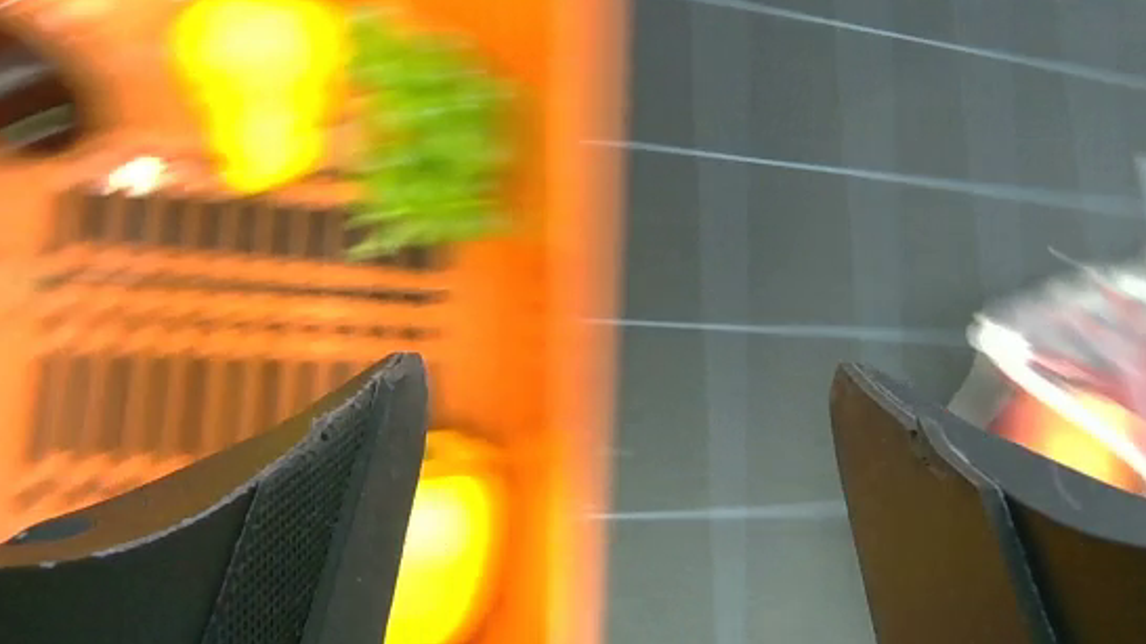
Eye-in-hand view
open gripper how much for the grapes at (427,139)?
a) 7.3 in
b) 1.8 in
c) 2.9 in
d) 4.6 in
c

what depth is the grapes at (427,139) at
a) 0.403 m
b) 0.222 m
a

